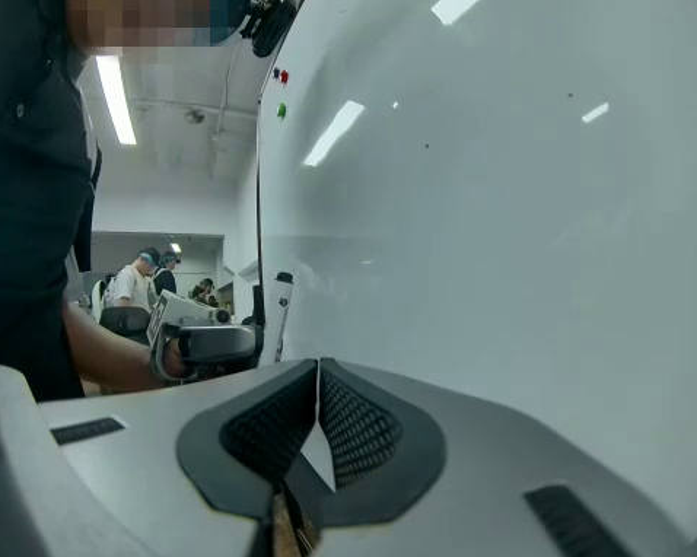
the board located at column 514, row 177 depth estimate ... 9.0cm
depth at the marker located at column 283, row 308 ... 16.3cm
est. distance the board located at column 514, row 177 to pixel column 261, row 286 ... 49.1cm
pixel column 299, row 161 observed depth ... 29.5cm
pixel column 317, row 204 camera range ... 25.9cm
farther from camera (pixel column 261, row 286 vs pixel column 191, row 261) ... pixel column 191, row 261
